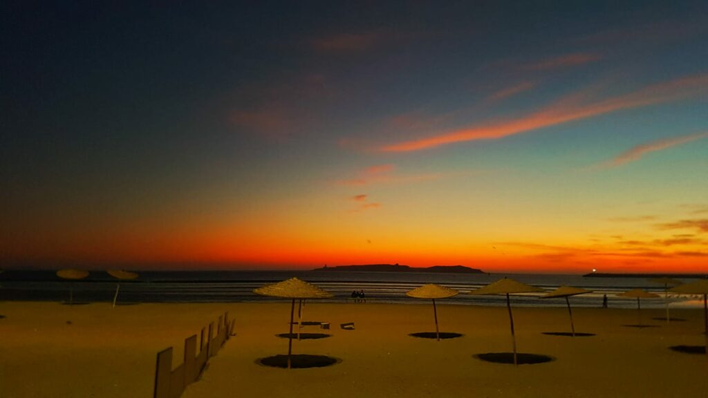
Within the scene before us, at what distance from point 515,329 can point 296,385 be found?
1487 cm

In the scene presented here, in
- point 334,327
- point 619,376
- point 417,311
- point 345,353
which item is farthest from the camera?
point 417,311

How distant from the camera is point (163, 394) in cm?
790

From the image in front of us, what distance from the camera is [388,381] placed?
38.1 ft

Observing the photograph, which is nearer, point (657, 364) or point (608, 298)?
point (657, 364)

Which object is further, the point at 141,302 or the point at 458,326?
the point at 141,302

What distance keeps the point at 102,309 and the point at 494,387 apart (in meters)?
27.1

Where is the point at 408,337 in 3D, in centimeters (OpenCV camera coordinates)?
(196, 500, 1977)

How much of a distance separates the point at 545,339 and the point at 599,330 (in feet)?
18.8

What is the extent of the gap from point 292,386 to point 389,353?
17.2 ft

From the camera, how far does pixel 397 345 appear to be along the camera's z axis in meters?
17.3

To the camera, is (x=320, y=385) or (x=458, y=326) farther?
(x=458, y=326)

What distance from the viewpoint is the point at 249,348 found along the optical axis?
1602 cm

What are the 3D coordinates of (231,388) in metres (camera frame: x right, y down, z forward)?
(-2.35, 3.63, 10.50)

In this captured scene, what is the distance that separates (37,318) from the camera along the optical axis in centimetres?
2525

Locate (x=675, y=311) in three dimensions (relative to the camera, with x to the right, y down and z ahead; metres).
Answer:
(22.54, 7.89, 38.50)

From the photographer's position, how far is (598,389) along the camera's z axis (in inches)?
433

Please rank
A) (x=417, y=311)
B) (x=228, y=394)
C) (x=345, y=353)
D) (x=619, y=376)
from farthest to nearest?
1. (x=417, y=311)
2. (x=345, y=353)
3. (x=619, y=376)
4. (x=228, y=394)

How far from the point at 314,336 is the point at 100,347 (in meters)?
6.91

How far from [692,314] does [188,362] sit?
121 ft

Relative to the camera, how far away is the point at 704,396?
10.4 metres

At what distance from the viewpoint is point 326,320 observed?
89.6 feet

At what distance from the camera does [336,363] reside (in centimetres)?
1368
